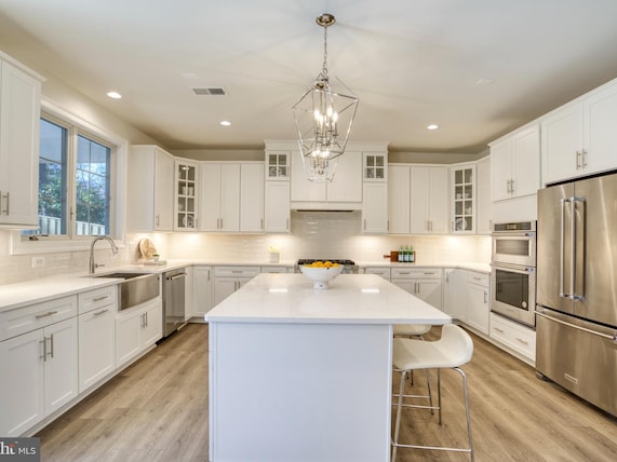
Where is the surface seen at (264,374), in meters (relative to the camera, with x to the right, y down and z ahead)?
(-0.23, 0.75, 1.71)

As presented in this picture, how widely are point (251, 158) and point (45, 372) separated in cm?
385

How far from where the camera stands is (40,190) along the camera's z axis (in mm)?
2863

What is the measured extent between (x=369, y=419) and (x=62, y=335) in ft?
6.73

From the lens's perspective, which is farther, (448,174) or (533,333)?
(448,174)

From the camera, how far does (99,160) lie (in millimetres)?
3735

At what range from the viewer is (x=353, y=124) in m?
4.02

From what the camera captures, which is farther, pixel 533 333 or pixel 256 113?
pixel 256 113

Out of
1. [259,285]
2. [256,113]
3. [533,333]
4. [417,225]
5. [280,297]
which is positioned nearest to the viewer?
[280,297]

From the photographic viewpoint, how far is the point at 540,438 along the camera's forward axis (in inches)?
81.7

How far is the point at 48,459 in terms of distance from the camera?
1864 millimetres

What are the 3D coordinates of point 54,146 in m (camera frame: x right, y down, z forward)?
(-2.35, -0.78, 3.04)

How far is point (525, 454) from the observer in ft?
6.28

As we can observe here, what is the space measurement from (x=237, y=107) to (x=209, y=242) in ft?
8.00

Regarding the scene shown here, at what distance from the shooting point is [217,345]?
171 centimetres

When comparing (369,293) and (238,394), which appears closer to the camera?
(238,394)

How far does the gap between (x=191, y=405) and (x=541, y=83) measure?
12.9 ft

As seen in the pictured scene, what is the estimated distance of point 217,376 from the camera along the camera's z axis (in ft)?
5.62

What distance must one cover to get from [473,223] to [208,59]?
157 inches

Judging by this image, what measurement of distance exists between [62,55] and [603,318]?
4431 millimetres

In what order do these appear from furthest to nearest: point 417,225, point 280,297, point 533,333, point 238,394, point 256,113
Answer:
point 417,225 > point 256,113 > point 533,333 > point 280,297 > point 238,394

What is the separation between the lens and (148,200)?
4.17 meters

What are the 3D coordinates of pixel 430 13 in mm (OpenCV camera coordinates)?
(744, -1326, 1983)
